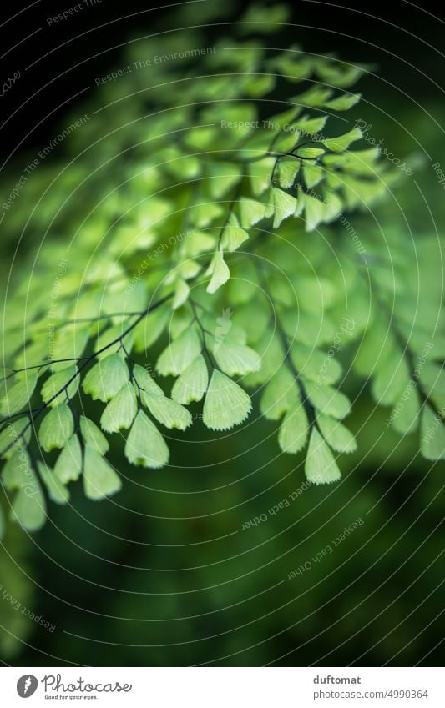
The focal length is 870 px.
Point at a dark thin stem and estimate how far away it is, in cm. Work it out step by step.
Pixel: (287, 354)
Edges: (257, 263), (316, 427)
Span in the image = √((316 − 257)² + (427 − 263)²) = 174 px
Physical span ≈ 3.9 cm
Distance = focal length × physical span / span in the image = 870 × 3.9 / 174 = 19.5 cm
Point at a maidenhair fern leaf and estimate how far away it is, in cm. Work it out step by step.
Pixel: (320, 461)
Edges: (312, 428), (325, 484)
Span in the image = √((325 − 312)² + (484 − 428)²) = 57 px
Physical span ≈ 1.3 cm
Distance = focal length × physical span / span in the image = 870 × 1.3 / 57 = 19.8 cm
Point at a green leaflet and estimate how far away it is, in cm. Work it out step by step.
Pixel: (146, 444)
Edges: (137, 414), (154, 469)
Span in the image = √((154 − 137)² + (469 − 414)²) = 58 px
Physical span ≈ 1.2 cm
Distance = focal length × physical span / span in the image = 870 × 1.2 / 58 = 18.0 cm
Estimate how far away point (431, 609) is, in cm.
22.5
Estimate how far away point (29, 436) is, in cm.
19.9
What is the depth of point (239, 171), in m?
0.203
